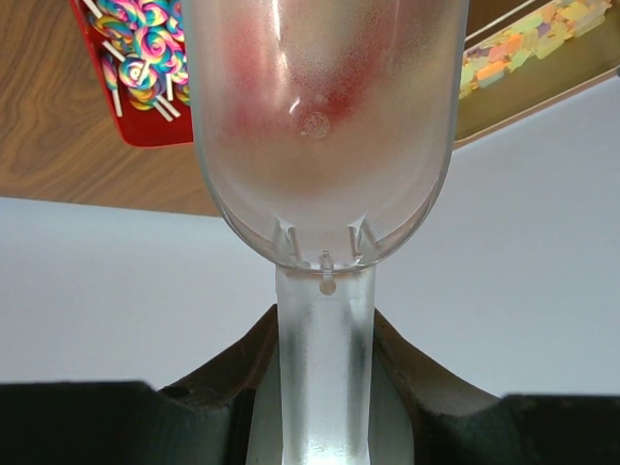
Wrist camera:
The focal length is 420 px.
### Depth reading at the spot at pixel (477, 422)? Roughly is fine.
41 millimeters

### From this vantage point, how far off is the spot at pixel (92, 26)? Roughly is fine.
262 millimeters

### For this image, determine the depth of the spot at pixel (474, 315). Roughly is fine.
661 millimeters

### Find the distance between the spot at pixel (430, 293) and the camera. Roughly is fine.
704 millimeters

